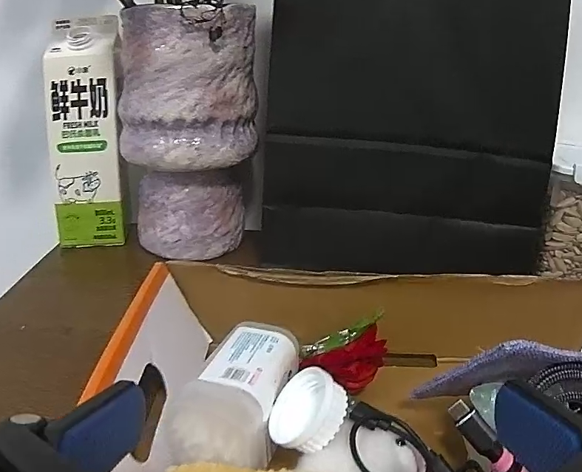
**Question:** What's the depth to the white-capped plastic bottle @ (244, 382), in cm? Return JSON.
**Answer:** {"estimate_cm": 25.7}

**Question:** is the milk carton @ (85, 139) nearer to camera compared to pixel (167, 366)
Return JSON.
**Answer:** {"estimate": false}

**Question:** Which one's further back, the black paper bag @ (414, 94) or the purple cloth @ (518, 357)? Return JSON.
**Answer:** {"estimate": "black paper bag"}

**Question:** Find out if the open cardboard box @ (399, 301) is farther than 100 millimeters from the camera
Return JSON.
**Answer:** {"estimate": true}

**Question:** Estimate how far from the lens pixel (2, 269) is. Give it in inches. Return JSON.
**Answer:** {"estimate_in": 27.8}

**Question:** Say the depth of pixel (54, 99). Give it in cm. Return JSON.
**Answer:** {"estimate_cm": 49.4}

